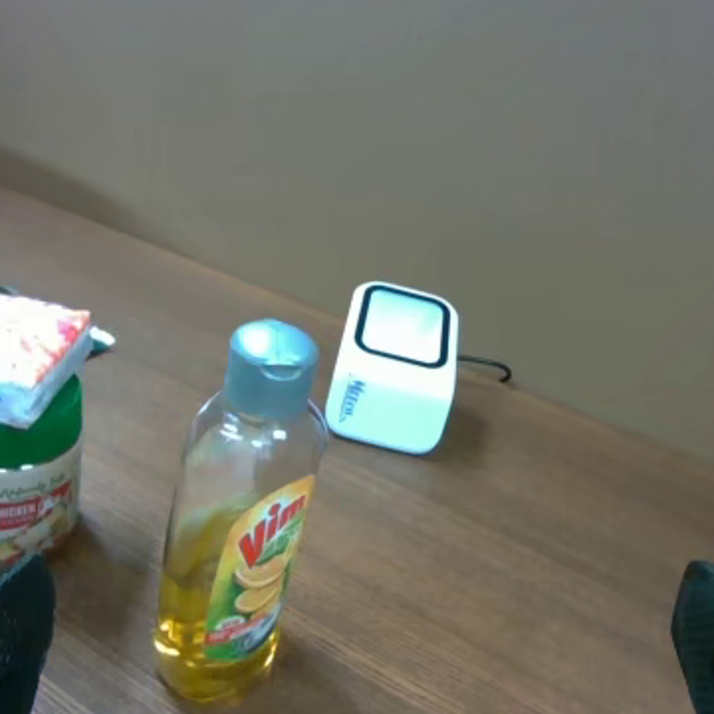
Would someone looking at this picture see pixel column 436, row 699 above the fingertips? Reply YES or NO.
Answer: NO
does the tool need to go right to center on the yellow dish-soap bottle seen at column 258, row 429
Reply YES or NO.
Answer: NO
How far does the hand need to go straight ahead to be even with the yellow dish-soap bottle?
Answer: 4.8 inches
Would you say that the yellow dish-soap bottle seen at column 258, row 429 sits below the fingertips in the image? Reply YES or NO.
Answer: NO
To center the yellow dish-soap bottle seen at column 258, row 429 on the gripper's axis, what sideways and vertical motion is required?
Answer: left: 1.5 inches, then down: 1.8 inches
